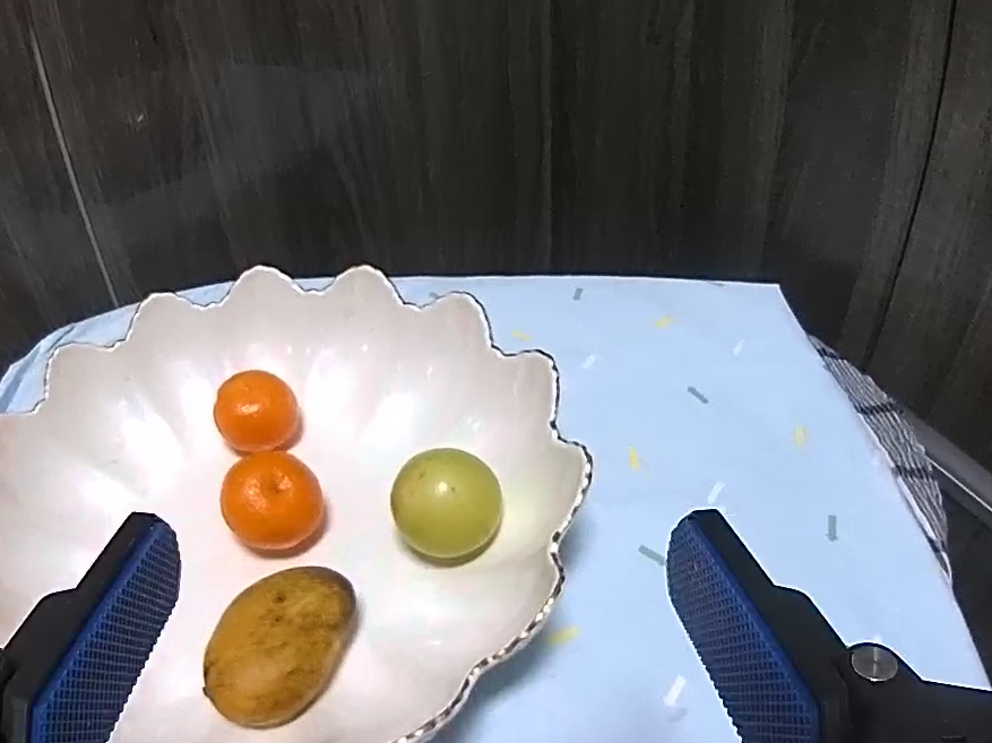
Which edge of the photo, left or right, is the white scalloped bowl near 74,430 nearer to?
1) right
2) left
=> 2) left
Treating the picture as a map oriented with north at the top, which is further south: the yellow-brown mango or the green round fruit near 447,503?
1) the green round fruit
2) the yellow-brown mango
=> 2) the yellow-brown mango
A person stands across from the camera looking straight at it. To that person, is the yellow-brown mango on the left or right side of the green round fruit near 447,503?
1) right
2) left
=> 1) right
If a waterline drawn on the image rose steadily from its bottom edge, which of the yellow-brown mango or the green round fruit near 447,503 would it reach last?
1) the yellow-brown mango
2) the green round fruit
=> 2) the green round fruit
Which of the yellow-brown mango or the green round fruit near 447,503 would come nearer the other if slid leftward in the camera's view?
1) the yellow-brown mango
2) the green round fruit
=> 2) the green round fruit
